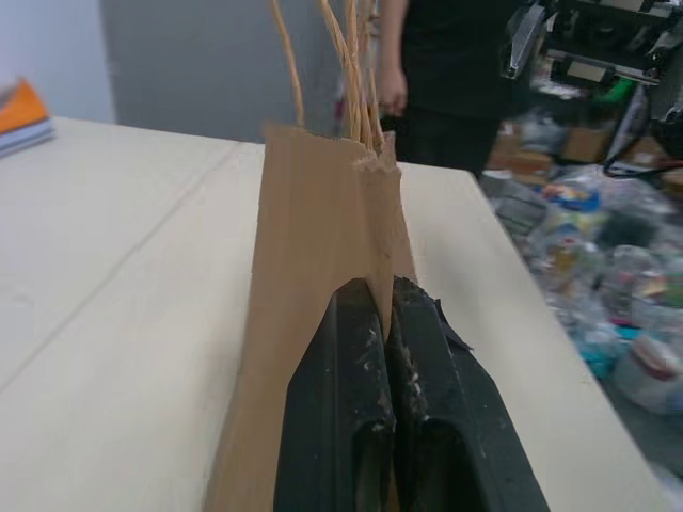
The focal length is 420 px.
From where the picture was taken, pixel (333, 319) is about 7.2 centimeters away.
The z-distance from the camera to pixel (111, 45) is 83.2 centimeters.
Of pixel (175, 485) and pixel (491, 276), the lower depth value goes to pixel (175, 485).
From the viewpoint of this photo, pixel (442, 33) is 88.3 centimeters away.
